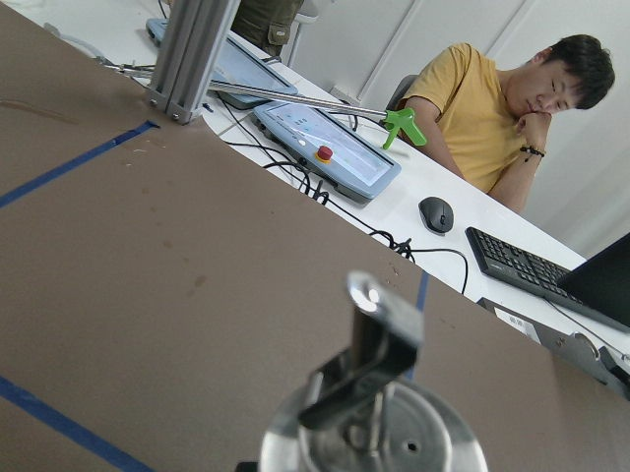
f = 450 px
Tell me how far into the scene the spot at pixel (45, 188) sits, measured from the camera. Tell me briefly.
Somewhere near 414 millimetres.

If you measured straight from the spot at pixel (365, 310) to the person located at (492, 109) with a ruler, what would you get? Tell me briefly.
They're about 1371 millimetres apart.

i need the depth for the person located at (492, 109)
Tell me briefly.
It's 1373 millimetres away.

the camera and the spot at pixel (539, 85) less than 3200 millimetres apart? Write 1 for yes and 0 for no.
1

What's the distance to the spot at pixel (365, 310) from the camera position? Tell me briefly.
About 168 millimetres.

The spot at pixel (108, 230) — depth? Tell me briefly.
About 414 millimetres from the camera.

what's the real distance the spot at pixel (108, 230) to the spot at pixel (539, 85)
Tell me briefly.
About 1286 millimetres, straight-line.

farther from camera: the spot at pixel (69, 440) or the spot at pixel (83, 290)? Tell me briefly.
That's the spot at pixel (83, 290).

